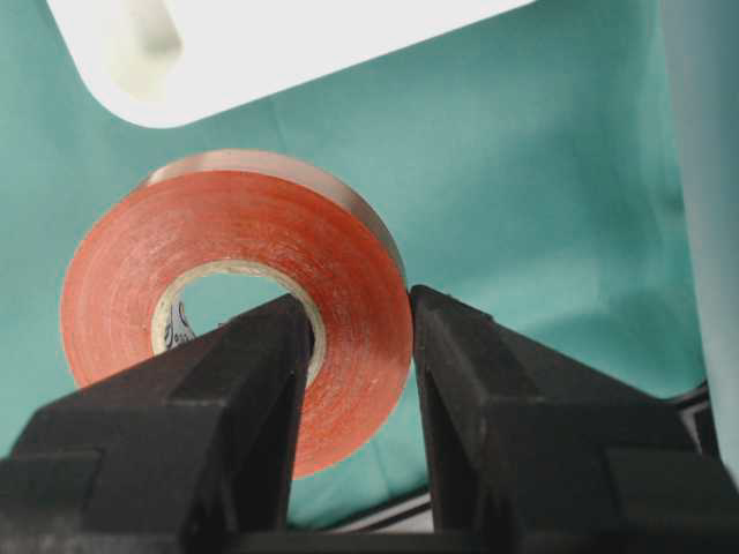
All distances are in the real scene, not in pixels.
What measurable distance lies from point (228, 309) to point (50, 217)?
0.099 metres

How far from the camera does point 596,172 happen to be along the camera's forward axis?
42.0cm

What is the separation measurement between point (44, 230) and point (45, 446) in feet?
1.041

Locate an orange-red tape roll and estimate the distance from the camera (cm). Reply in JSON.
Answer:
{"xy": [231, 300], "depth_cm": 39.8}

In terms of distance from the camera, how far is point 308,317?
0.151 m

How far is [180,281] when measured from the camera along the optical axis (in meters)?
0.147

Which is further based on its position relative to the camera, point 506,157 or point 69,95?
point 506,157

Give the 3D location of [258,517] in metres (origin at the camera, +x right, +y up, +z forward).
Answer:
(-0.016, -0.034, 0.112)

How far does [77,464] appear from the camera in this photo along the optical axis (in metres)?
0.079

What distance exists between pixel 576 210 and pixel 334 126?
0.148 metres

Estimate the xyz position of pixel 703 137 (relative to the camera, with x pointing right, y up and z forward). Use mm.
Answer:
(191, 85, 422)

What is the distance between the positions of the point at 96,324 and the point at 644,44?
0.349 meters

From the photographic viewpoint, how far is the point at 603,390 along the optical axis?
94 millimetres

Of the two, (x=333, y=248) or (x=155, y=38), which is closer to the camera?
(x=333, y=248)

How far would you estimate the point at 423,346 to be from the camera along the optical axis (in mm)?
141

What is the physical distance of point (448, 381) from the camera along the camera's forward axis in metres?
0.117

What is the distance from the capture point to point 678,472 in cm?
7.8

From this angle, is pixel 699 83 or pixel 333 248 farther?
pixel 699 83
